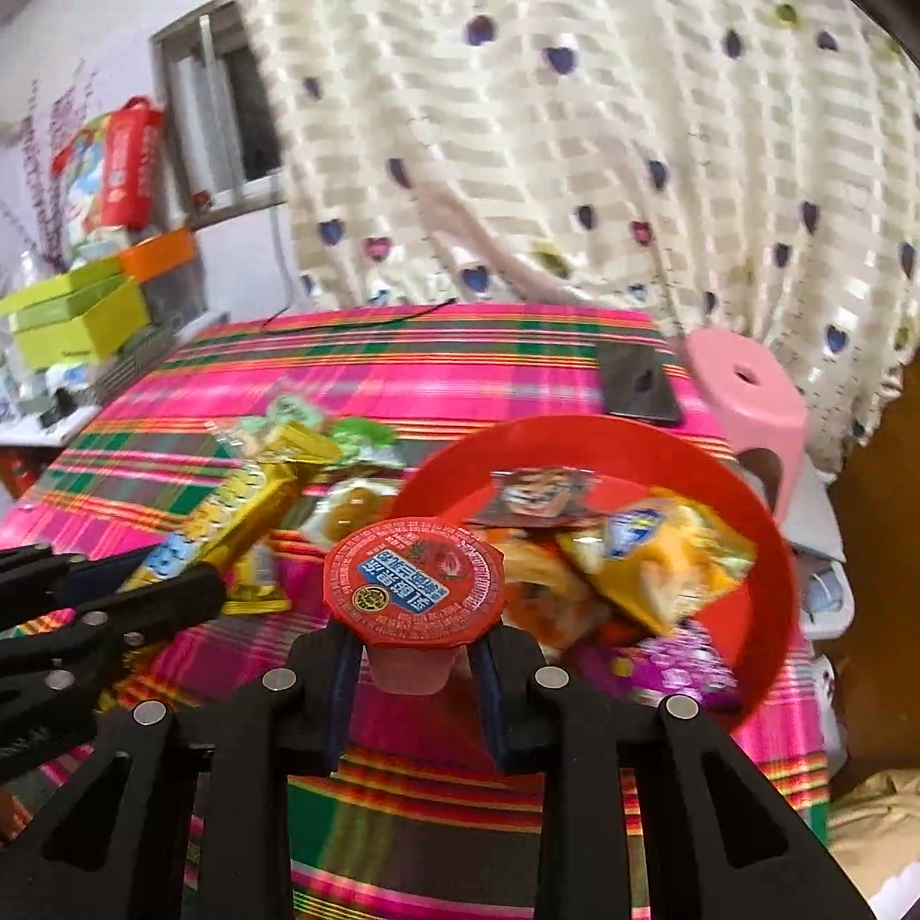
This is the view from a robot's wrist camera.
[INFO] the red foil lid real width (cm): 4.4
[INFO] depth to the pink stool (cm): 43.3
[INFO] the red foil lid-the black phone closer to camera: red foil lid
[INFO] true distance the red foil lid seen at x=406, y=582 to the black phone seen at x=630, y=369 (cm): 39.9
